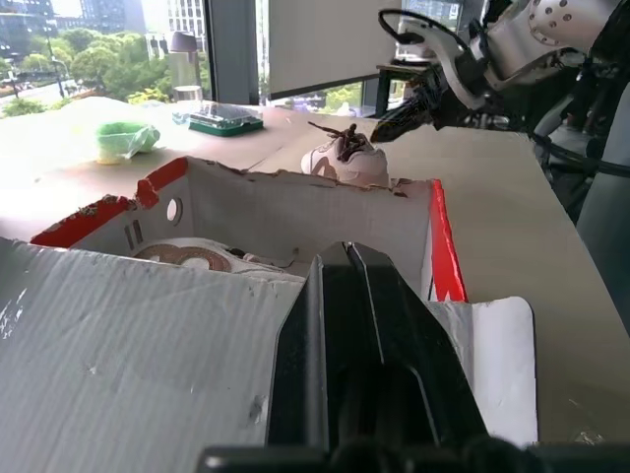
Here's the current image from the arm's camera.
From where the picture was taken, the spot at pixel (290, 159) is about 55.8 centimeters away.
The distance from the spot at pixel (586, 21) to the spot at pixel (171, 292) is 37.2 centimeters.
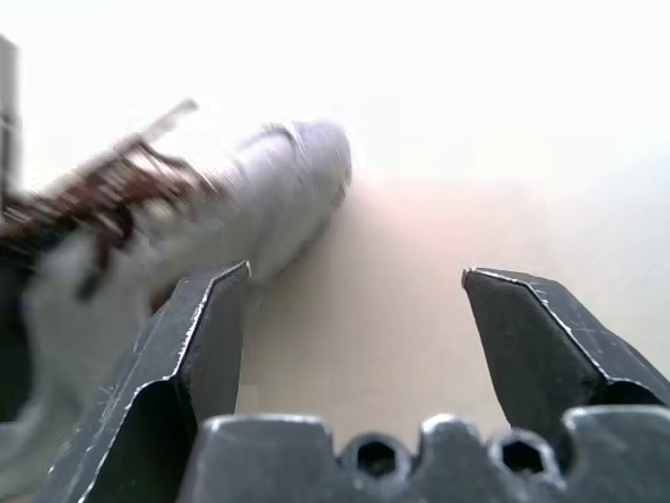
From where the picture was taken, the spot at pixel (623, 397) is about 6.1 centimeters away.
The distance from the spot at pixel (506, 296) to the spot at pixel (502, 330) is 0.7 centimeters.
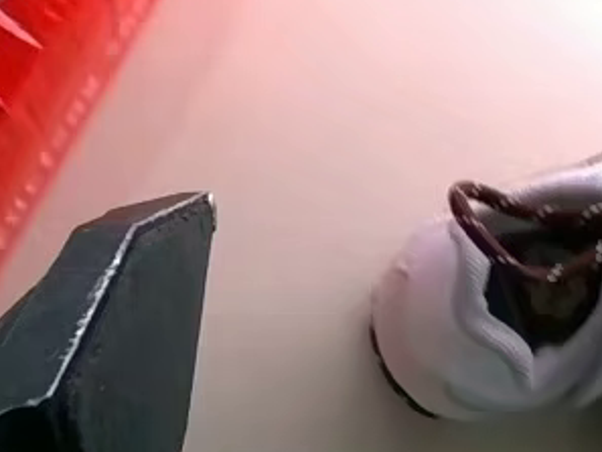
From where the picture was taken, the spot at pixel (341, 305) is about 22.4 centimeters away.
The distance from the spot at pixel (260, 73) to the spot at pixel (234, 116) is 1.7 centimeters.
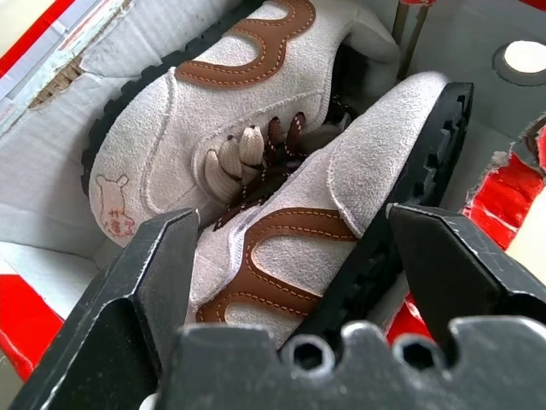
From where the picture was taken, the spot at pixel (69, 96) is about 13.0 centimeters away.
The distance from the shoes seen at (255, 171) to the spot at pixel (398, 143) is 6.5 centimeters.
